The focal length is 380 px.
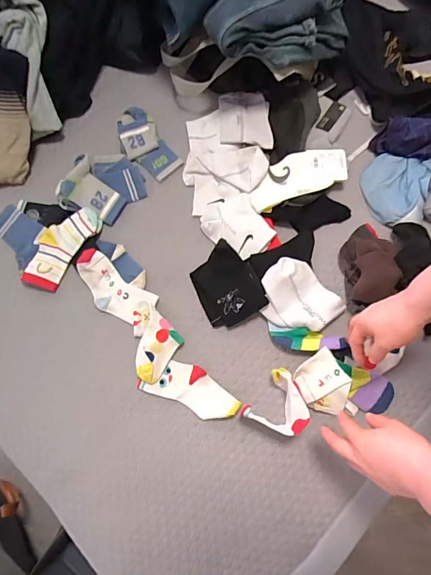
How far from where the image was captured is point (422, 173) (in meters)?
0.703

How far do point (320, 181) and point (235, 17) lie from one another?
0.296 meters

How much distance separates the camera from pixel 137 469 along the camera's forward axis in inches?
23.37

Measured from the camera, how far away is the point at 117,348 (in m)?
0.659

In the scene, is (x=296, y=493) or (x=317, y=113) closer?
(x=296, y=493)

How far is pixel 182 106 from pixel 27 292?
477 mm

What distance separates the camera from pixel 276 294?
642 millimetres

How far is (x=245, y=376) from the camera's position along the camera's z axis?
2.109ft

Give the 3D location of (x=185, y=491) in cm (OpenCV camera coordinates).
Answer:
(-4.6, 31.4, 58.7)

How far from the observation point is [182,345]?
64.7 cm

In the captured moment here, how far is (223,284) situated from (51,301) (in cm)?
31.0

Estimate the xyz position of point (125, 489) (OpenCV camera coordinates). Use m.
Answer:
(-0.137, 0.310, 0.584)

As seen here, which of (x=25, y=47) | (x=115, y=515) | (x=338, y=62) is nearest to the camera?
(x=115, y=515)

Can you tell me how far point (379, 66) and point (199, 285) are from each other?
0.570m

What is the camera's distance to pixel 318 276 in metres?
0.687

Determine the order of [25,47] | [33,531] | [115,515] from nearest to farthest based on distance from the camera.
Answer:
[115,515], [25,47], [33,531]

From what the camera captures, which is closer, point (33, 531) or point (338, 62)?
point (338, 62)

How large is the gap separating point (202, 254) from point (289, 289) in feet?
0.557

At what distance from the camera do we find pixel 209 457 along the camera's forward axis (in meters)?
0.601

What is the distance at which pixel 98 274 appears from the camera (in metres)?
0.686

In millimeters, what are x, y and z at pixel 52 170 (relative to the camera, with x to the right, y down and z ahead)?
(-324, -233, 758)

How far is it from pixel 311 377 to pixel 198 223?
13.42 inches

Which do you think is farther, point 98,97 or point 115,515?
point 98,97
